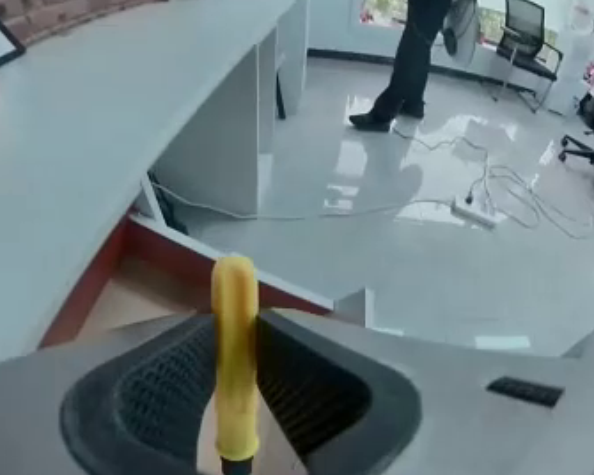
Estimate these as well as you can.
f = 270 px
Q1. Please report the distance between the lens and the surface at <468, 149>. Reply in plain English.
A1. Roughly 1.65 m.

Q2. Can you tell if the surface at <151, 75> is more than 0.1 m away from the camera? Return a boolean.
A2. True

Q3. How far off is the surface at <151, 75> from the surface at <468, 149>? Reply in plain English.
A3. Approximately 1.97 m.

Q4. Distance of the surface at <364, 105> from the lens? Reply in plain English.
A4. Maybe 1.81 m.

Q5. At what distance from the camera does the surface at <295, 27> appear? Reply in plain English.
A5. It's about 1.21 m away.

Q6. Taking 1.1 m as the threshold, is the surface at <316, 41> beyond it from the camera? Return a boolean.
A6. True

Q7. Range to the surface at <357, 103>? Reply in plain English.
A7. I'd say 1.82 m.

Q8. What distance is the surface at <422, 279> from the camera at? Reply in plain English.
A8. The surface at <422, 279> sits about 1.03 m away.

